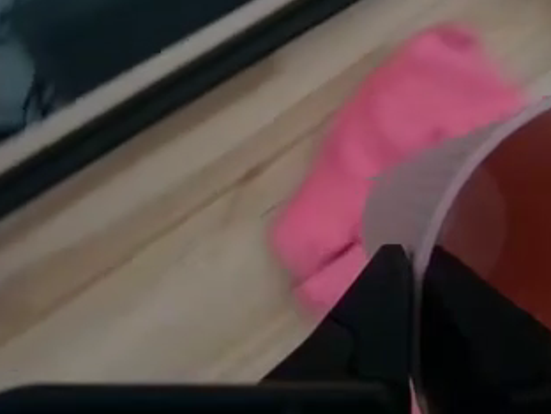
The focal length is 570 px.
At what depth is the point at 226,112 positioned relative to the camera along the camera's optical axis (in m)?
0.411

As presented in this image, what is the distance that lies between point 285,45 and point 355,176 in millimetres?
112

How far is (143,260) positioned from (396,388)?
34.6cm

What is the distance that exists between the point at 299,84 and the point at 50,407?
0.396 metres

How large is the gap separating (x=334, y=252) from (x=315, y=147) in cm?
7.8

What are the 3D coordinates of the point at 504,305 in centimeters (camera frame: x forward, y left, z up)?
(7.5, -3.1, -1.4)

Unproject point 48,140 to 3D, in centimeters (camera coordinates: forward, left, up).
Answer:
(38.0, 14.0, 4.2)

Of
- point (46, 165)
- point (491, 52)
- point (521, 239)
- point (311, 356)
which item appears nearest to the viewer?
point (311, 356)

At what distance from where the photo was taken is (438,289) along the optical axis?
8.3cm

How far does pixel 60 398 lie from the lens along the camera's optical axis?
0.123ft

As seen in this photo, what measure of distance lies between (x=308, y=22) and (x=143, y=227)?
0.186m

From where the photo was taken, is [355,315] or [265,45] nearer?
[355,315]

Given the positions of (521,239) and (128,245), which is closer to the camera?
(521,239)

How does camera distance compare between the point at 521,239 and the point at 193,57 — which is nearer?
the point at 521,239

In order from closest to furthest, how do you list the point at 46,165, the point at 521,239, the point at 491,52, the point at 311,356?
the point at 311,356 < the point at 521,239 < the point at 46,165 < the point at 491,52

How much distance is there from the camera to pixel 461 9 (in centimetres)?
43.8

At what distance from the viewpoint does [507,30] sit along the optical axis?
17.25 inches

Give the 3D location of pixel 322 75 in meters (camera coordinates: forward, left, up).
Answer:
(0.421, -0.035, 0.098)

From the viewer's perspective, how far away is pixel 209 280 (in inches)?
15.37

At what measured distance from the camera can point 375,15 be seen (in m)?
0.432

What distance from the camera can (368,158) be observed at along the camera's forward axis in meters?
0.397

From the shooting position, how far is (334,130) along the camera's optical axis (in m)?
0.402

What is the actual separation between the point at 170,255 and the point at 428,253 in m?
0.318
